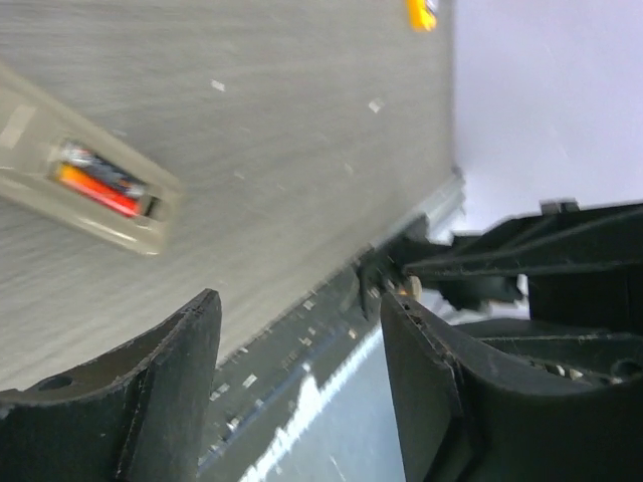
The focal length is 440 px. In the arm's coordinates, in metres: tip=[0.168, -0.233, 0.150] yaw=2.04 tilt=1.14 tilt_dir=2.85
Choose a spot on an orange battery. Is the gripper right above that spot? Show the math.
Orange battery: at (72, 176)
Where the gripper would land: (86, 254)
Gap right in the picture ≈ -0.015 m
Gap up in the picture ≈ 0.041 m
Picture right, in the arm's axes = (cos(yaw), sin(yaw)) = (cos(2.04), sin(2.04)) = (-0.452, 0.892)
Picture up, in the arm's axes = (-sin(yaw), cos(yaw)) = (-0.892, -0.452)
Move = gap right × picture right + gap up × picture up = -0.015 × (-0.452, 0.892) + 0.041 × (-0.892, -0.452) = (-0.030, -0.032) m
Target = tip + move = (0.168, -0.233) + (-0.030, -0.032) = (0.138, -0.265) m
Distance to move = √((-0.030)² + (-0.032)²) = 0.044 m
Lined up (within 0.02 m)? 0.044 ≥ 0.02, so no
